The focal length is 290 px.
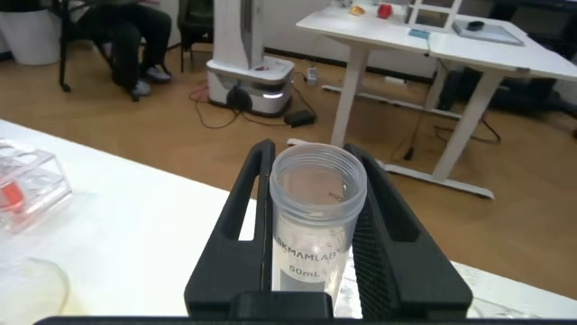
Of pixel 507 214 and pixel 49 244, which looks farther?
pixel 507 214

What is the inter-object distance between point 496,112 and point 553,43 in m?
0.603

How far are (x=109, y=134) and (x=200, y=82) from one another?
93.1 centimetres

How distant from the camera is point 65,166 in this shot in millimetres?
466

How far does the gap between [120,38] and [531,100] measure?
3.097m

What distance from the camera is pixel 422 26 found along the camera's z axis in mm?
1523

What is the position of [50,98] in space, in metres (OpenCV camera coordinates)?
(-1.670, -0.474, 2.055)

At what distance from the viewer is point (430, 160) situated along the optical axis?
184.6 centimetres

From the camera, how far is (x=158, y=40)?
2.123m

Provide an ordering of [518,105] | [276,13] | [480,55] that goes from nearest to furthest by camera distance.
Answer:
[480,55], [518,105], [276,13]

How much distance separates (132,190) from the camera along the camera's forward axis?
440mm

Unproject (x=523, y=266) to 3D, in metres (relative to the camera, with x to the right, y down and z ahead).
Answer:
(1.031, 0.438, 1.256)

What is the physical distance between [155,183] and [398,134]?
6.277ft

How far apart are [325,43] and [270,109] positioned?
1.467m

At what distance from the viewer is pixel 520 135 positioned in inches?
86.62

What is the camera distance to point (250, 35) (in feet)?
6.180

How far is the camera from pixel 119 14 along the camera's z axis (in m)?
1.844

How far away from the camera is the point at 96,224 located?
0.386m

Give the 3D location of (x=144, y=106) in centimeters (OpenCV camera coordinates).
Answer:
(-100.4, -41.6, 206.9)

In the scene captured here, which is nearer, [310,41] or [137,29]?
[137,29]

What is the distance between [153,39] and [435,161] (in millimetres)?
2122

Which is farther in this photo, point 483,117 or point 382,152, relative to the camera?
point 483,117

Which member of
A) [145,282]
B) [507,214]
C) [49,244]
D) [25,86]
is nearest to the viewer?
[145,282]
